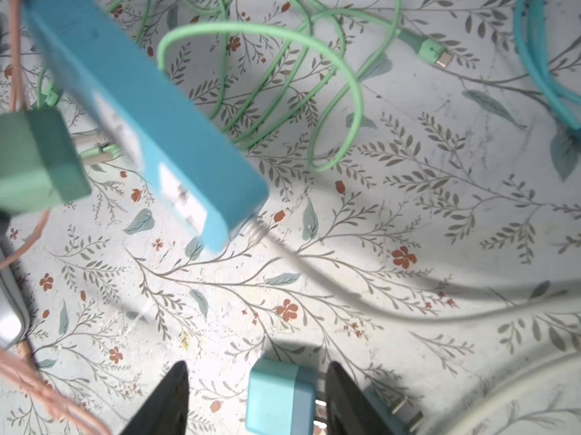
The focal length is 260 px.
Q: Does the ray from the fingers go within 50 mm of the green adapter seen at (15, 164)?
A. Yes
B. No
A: B
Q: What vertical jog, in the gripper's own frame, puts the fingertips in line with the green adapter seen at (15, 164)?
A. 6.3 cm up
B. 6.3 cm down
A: A
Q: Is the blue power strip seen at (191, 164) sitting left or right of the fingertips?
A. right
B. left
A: B
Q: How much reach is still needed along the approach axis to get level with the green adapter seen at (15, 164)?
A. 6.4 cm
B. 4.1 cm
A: B
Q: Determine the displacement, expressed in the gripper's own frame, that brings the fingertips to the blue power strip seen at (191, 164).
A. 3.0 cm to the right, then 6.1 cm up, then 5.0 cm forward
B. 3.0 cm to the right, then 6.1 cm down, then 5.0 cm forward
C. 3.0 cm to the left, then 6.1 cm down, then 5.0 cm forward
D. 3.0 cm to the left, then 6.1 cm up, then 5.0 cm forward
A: D
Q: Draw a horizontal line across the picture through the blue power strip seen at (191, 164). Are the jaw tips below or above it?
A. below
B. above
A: A
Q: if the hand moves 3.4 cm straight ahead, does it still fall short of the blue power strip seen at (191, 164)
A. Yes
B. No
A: A
